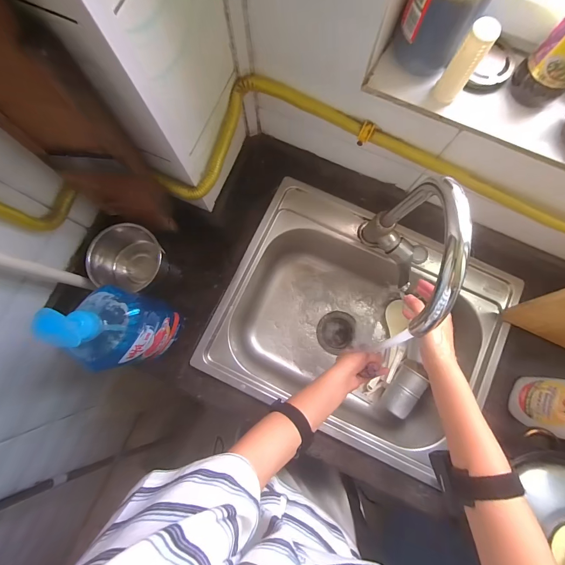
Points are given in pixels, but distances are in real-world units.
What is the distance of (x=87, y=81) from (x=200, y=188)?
0.195m

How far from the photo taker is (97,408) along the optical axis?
94.6 centimetres

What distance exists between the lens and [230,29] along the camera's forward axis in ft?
1.322

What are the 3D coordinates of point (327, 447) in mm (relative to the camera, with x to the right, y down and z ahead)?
(85, 310, 577)

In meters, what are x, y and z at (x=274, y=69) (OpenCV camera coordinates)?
(-0.012, -0.335, 0.482)

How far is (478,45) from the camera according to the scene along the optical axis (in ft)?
1.090

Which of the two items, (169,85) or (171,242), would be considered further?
(171,242)

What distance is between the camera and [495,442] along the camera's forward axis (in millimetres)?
363

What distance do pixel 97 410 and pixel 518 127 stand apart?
1.202 meters

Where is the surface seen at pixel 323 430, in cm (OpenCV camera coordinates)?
(7.9, 28.2, 58.5)

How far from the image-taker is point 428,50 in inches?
15.26

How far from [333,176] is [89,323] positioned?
1.612 ft

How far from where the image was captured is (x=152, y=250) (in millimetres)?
625

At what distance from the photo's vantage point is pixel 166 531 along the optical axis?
0.736 ft

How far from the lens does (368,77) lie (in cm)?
41.3

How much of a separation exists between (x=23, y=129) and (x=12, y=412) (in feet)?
1.892

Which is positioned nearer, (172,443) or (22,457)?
(22,457)

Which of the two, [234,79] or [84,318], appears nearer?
[84,318]

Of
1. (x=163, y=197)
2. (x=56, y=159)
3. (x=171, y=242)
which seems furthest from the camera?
(x=171, y=242)

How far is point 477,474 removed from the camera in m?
0.347

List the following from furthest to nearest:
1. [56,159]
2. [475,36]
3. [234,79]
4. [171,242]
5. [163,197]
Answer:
[171,242] → [163,197] → [234,79] → [56,159] → [475,36]

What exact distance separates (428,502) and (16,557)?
1.150 metres

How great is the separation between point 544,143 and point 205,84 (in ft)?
1.530
